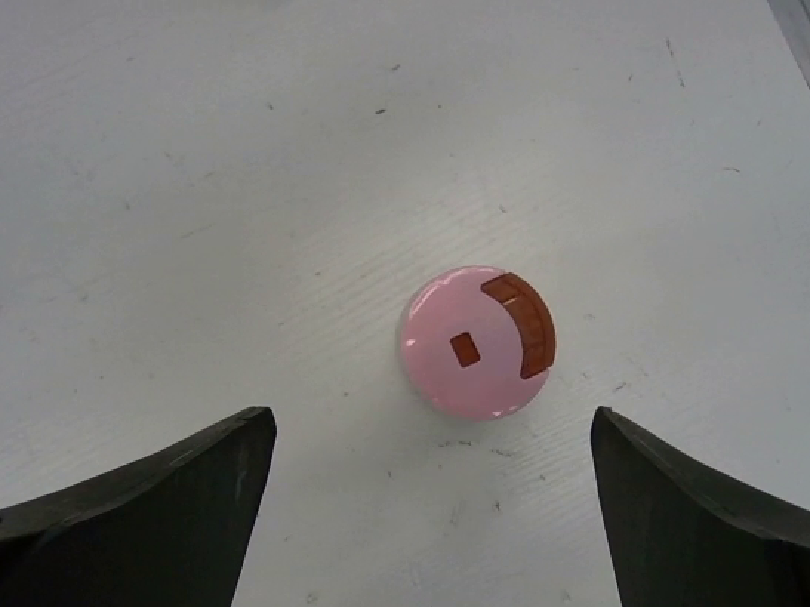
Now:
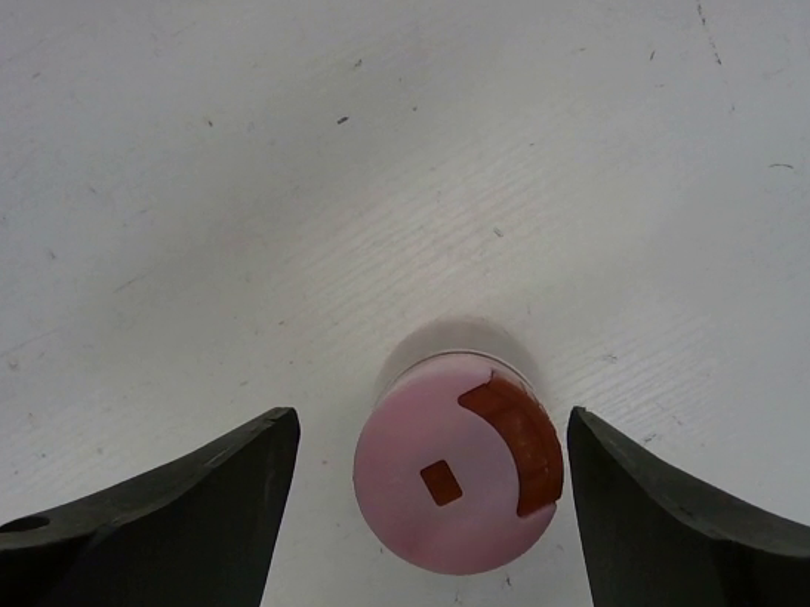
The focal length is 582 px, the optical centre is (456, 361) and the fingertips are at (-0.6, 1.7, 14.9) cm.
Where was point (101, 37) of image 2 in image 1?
[187, 33]
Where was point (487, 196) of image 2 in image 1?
[495, 179]
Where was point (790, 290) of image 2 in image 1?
[737, 269]
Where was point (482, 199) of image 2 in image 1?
[490, 181]
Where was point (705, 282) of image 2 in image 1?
[671, 259]
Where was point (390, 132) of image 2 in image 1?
[418, 123]
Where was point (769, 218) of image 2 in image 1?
[721, 210]
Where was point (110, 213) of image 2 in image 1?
[180, 175]
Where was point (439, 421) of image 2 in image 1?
[466, 304]
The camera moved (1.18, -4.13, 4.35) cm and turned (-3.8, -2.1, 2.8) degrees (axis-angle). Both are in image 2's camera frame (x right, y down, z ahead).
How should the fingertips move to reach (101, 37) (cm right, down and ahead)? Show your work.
Match in image 1: (187, 33)
Lens distortion: small
Without the rotation = (187, 33) rotated by (3.8, 2.1, -2.8) degrees = (185, 0)
Shift in x = 185 − 101 = 84 px
Pixels from centre = 185 − 456 = -271 px
Depth = (focal length × move right − pixels from centre × move ahead) ÷ shift = (582 × 1.18 − (-271) × 4.35) ÷ 84 = (686.76 − (-1178.85)) ÷ 84 = 1865.61 ÷ 84 = 22.2 cm
Right of the camera ≈ -13.7 cm
Down from the camera ≈ -12.5 cm
From the fingertips = (right, down, depth) − fingertips = (-13.7, -12.5, 22.2) − (-0.6, 1.7, 14.9) = (-13.1, -14.2, 7.3) cm
Between the fingers? no
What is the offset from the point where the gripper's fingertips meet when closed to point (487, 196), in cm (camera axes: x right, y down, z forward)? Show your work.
Match in image 1: (495, 179)
Lens distortion: small
Without the rotation = (495, 179) rotated by (3.8, 2.1, -2.8) degrees = (508, 133)
Shift in y = 133 − 196 = -63 px
Pixels from centre = 133 − 361 = -228 px
Depth = (focal length × move down − pixels from centre × move ahead) ÷ shift = (582 × (-4.13) − (-228) × 4.35) ÷ (-63) = (-2403.66 − (-991.8)) ÷ (-63) = -1411.86 ÷ (-63) = 22.4 cm
Right of the camera = (x − centre x) × depth ÷ focal length = (487 − 456) × 22.4 ÷ 582 = 1.2 cm
Down from the camera = (y − centre y) × depth ÷ focal length = (196 − 361) × 22.4 ÷ 582 = -6.4 cm
From the fingertips = (right, down, depth) − fingertips = (1.2, -6.4, 22.4) − (-0.6, 1.7, 14.9) = (1.8, -8.1, 7.5) cm
Between the fingers? no
